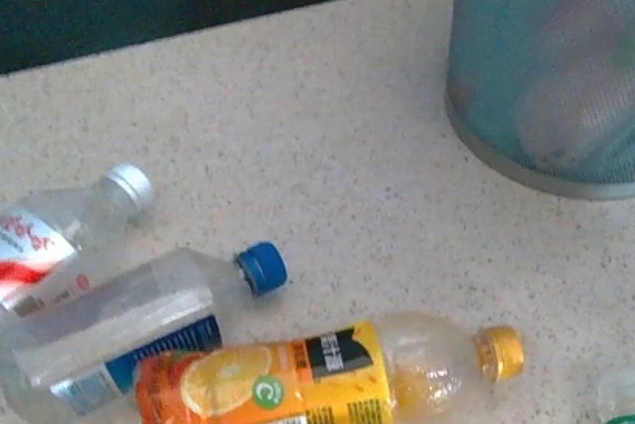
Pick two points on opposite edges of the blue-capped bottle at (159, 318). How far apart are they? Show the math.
True span ~ 16.2 cm
Edge pixels: (3, 391), (283, 261)
Apparent span = sqrt((283 - 3)**2 + (391 - 261)**2) = 309 px
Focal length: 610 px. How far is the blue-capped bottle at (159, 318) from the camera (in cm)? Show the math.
Depth = focal length * true span / apparent span = 610 * 16.2 / 309 = 32.0 cm
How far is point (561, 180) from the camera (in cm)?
45.5
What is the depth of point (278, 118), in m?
0.50
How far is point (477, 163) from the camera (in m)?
0.48
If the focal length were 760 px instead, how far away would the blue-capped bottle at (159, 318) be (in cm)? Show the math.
Depth = focal length * true span / apparent span = 760 * 16.2 / 309 = 39.8 cm
